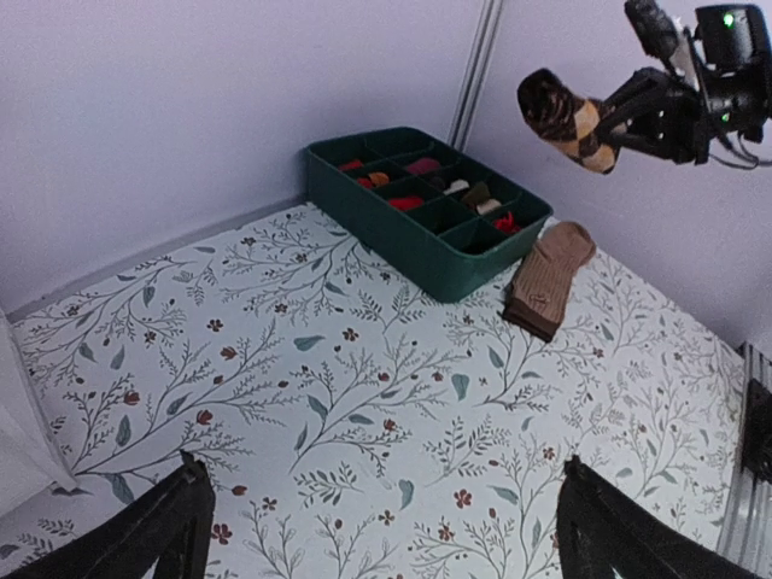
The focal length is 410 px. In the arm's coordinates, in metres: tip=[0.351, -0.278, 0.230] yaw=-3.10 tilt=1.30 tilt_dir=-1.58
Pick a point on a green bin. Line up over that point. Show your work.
Green bin: pixel (436, 244)
Spot straight below the gripper: below the image
Gap right in the image ≈ 0.087 m
Gap up in the image ≈ 0.329 m
Image right, in the arm's axes = (cos(yaw), sin(yaw)) = (cos(-3.10), sin(-3.10)) = (-0.999, -0.042)
Image up, in the arm's axes = (-sin(yaw), cos(yaw)) = (0.042, -0.999)
Move = gap right · image right + gap up · image up = 0.087 · (-0.999, -0.042) + 0.329 · (0.042, -0.999) = (-0.073, -0.332) m
Goal = tip + move = (0.351, -0.278) + (-0.073, -0.332) = (0.278, -0.610) m
Length of the move = √((-0.073)² + (-0.332)²) = 0.340 m
Lined up before moving (within 0.02 m)? 0.340 ≥ 0.02, so no
